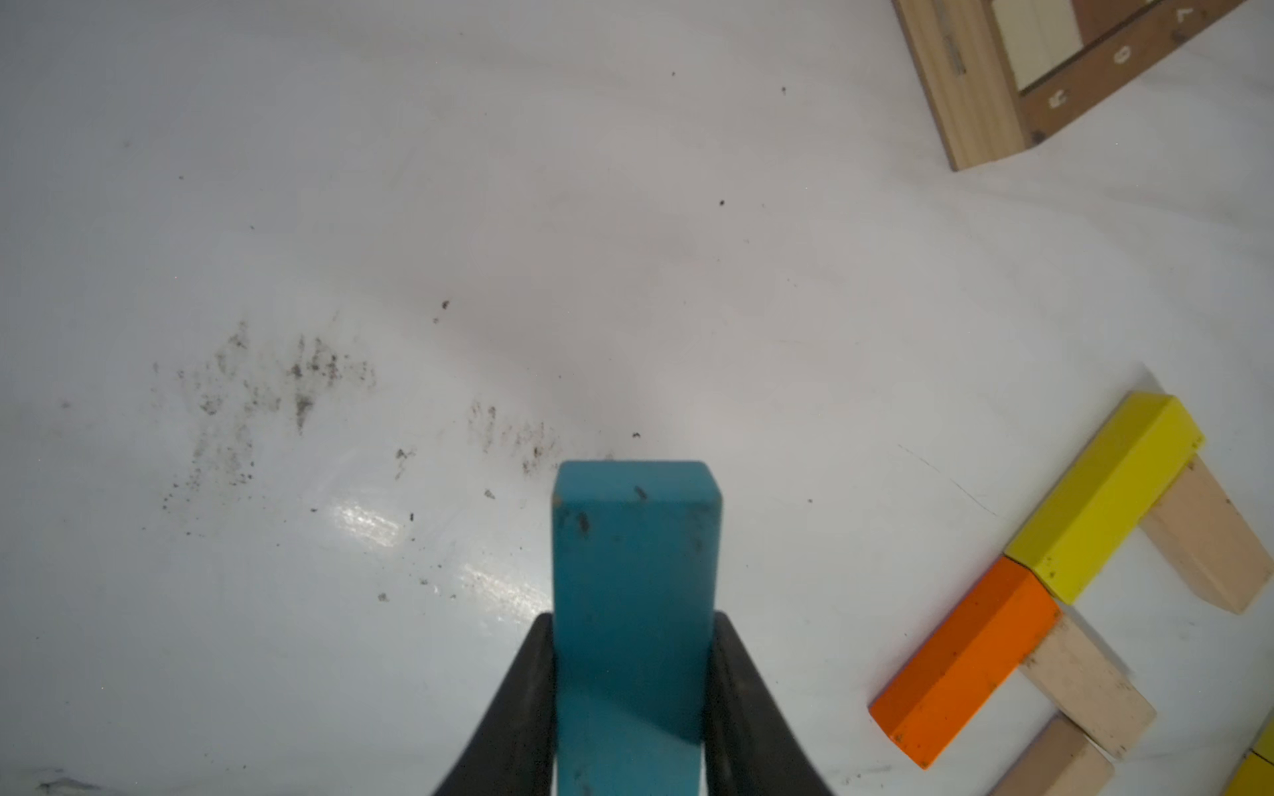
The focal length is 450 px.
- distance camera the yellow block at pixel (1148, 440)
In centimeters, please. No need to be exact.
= 18
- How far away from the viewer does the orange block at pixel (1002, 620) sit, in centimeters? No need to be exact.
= 19
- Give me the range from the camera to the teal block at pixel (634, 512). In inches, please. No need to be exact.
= 3
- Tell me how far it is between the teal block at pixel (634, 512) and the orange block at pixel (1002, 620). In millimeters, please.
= 205
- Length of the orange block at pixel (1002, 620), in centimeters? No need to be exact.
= 9
